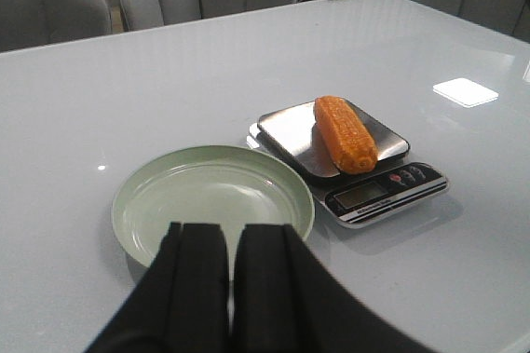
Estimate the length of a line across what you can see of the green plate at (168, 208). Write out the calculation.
Actual span ≈ 19.7 cm
Edges: (112, 222), (309, 191)
Span in pixels = sqrt((309 - 112)^2 + (222 - 191)^2) = 199 px
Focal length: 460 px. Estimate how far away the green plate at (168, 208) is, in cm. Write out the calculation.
Depth = focal length * actual span / span in pixels = 460 * 19.7 / 199 = 45.5 cm
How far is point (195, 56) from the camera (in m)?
0.837
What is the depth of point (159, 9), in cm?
121.7
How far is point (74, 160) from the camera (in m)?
0.567
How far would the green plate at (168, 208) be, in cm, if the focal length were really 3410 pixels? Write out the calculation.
Depth = focal length * actual span / span in pixels = 3410 * 19.7 / 199 = 337.6 cm
